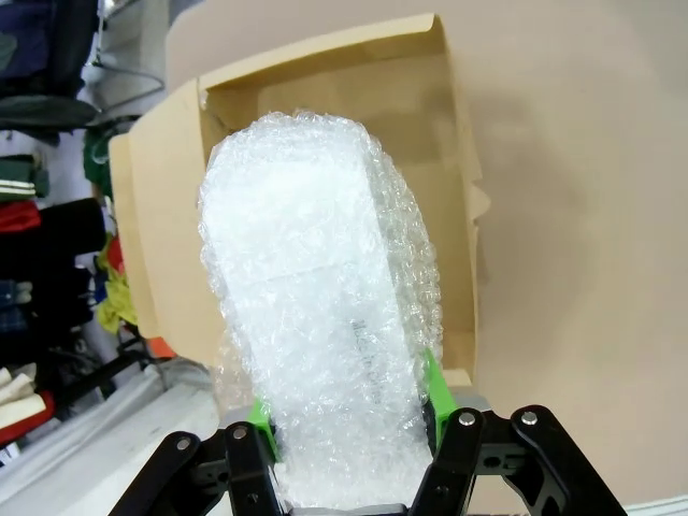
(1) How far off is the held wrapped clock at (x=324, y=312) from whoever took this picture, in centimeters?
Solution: 10.5 cm
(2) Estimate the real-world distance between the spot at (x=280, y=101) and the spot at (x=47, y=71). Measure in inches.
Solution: 64.0 in
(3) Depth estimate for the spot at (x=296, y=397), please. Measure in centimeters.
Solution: 11.2 cm
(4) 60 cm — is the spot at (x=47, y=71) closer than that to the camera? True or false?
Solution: False
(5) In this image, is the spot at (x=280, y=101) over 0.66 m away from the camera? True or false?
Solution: False
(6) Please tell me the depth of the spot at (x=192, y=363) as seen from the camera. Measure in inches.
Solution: 66.6 in
